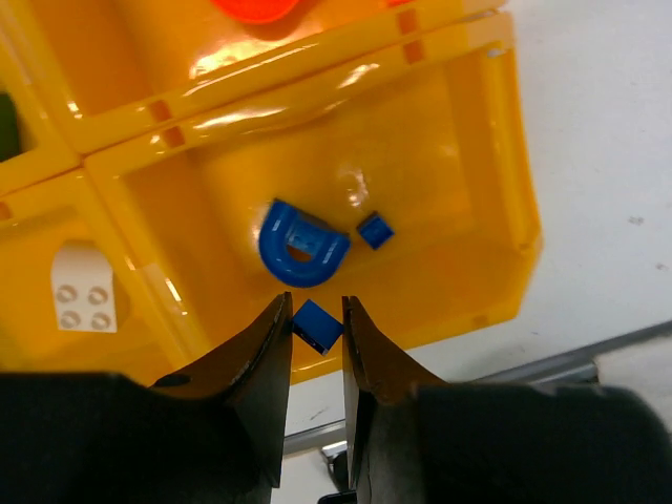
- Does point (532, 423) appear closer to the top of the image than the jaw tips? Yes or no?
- No.
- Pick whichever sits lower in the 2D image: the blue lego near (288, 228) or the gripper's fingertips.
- The gripper's fingertips are lower in the 2D image.
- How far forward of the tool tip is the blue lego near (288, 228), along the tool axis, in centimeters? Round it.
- 7 centimeters forward.
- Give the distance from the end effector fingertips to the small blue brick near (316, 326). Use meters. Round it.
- That's about 0.01 meters.
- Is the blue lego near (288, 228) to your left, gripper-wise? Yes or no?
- Yes.
